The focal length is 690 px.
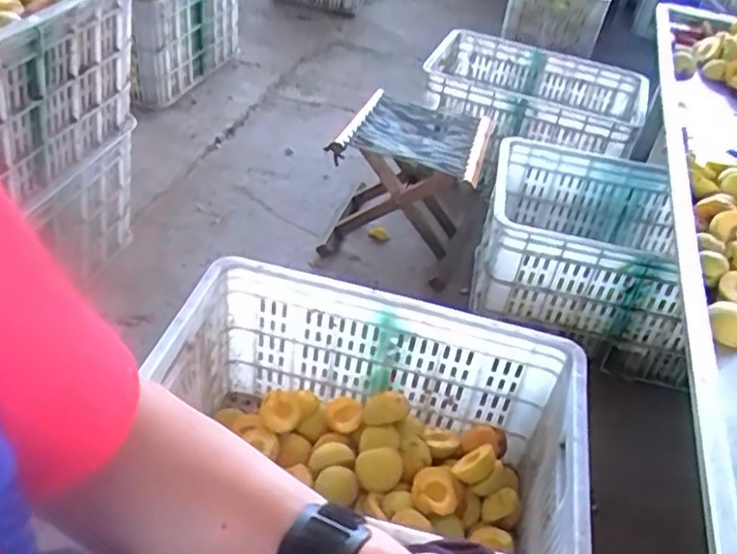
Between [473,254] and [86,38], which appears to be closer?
[86,38]

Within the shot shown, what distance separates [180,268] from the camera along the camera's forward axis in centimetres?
139.6

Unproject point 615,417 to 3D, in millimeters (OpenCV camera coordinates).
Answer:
(428, 244, 1187)

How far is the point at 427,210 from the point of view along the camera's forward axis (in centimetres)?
153.5

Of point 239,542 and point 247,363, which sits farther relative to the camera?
point 247,363

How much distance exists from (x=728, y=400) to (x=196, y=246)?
107.5cm

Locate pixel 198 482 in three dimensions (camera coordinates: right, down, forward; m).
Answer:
(-0.089, 0.107, 0.358)

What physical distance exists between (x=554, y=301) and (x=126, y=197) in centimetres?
84.1

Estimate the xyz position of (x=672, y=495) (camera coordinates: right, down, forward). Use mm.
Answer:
(481, 345, 1084)

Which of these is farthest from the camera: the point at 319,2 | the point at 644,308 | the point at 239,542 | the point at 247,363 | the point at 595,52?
the point at 319,2

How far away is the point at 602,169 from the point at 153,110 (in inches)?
44.14

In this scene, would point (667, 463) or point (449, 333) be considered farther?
point (667, 463)

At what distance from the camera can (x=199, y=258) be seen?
143.2 centimetres

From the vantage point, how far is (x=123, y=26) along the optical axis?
3.642ft

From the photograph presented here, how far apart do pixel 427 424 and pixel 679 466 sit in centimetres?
41.7

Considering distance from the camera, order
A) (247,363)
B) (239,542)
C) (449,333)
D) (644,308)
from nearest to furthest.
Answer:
(239,542), (449,333), (247,363), (644,308)

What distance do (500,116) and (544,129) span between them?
10.7cm

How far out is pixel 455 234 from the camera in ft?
4.966

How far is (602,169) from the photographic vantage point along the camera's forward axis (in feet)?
4.589

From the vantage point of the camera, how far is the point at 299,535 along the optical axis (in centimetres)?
33.3

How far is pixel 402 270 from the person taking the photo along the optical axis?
4.989 feet

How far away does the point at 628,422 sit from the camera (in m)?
1.172

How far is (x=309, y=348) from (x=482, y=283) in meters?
0.418
